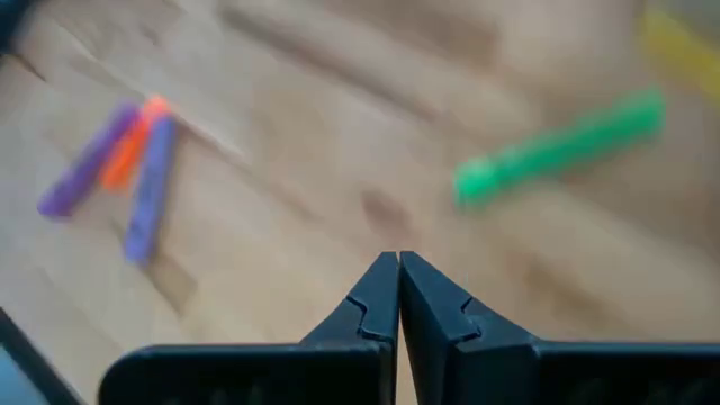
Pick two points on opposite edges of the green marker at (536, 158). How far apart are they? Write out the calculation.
Real span ≈ 13.2 cm
Edge pixels: (456, 190), (664, 108)
Span in pixels = √((664 - 456)² + (190 - 108)²) = 224 px
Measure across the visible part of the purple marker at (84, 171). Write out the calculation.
Real span ≈ 12.2 cm
Edge pixels: (47, 216), (137, 109)
Span in pixels = √((137 - 47)² + (216 - 109)²) = 140 px
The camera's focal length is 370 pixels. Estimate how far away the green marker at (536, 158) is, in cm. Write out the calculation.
Depth = focal length · real span / span in pixels = 370 · 13.2 / 224 = 21.8 cm
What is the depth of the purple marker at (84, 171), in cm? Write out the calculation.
Depth = focal length · real span / span in pixels = 370 · 12.2 / 140 = 32.2 cm
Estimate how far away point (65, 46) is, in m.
0.357
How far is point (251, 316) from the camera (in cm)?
25.9
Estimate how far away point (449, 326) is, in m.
0.064
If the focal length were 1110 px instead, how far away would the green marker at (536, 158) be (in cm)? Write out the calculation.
Depth = focal length · real span / span in pixels = 1110 · 13.2 / 224 = 65.4 cm
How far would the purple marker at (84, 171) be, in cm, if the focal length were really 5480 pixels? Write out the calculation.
Depth = focal length · real span / span in pixels = 5480 · 12.2 / 140 = 477.5 cm
